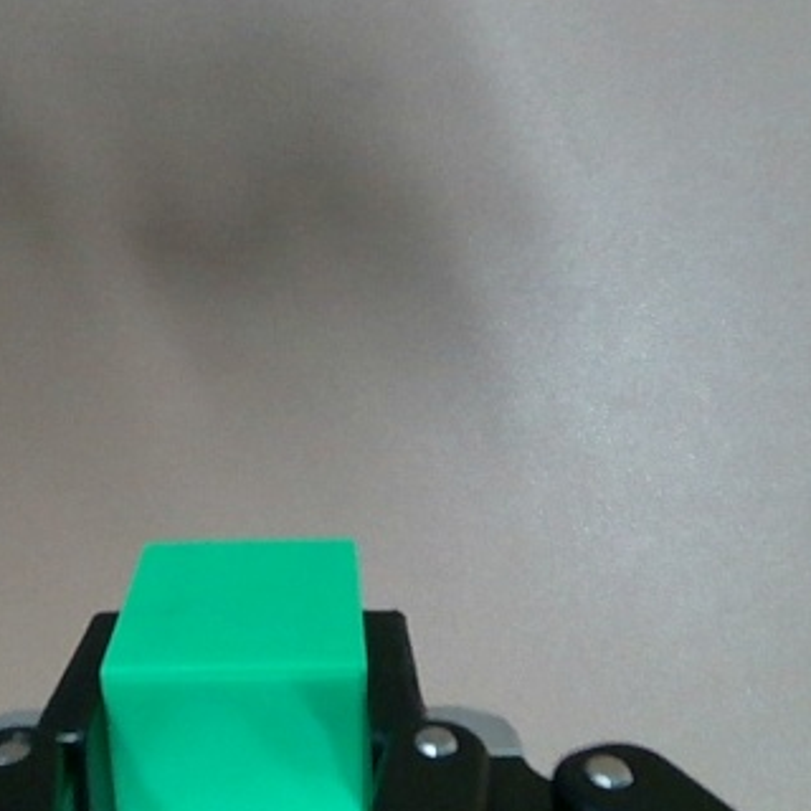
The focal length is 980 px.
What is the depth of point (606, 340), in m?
0.302
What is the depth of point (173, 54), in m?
0.314
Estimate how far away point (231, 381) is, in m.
0.323
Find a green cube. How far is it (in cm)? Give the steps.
Location: (236, 662)
Opposite edges: (108, 715), (366, 709)
Size in pixels = √((366 − 108)² + (715 − 709)²) = 258 px
Real size ≈ 3.3 cm
Distance = focal length × real size ÷ size in pixels = 980 × 3.3 ÷ 258 = 12.5 cm
